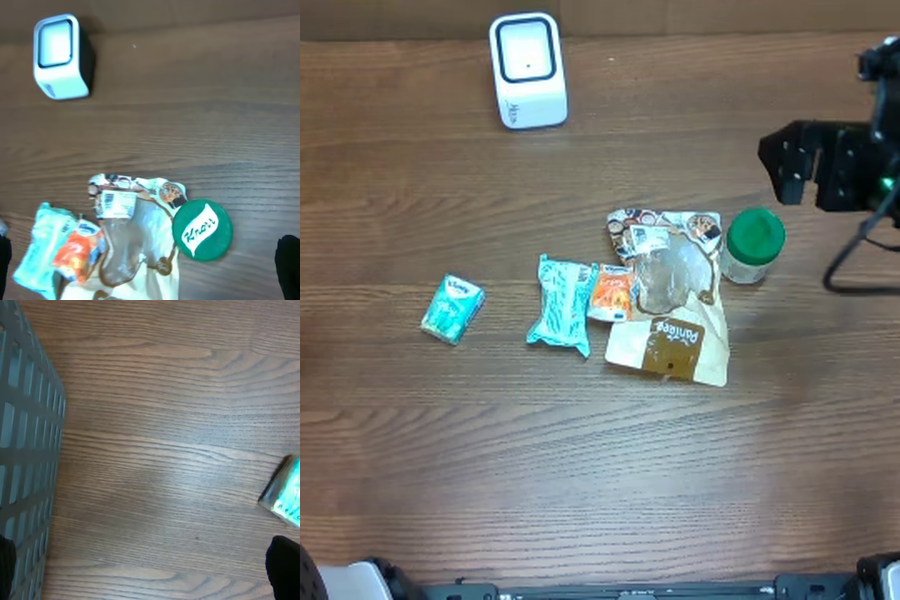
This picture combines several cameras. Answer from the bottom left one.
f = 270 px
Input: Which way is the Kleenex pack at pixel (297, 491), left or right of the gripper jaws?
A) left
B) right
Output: B)
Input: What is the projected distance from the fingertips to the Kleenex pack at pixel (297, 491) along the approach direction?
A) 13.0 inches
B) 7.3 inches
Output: B)
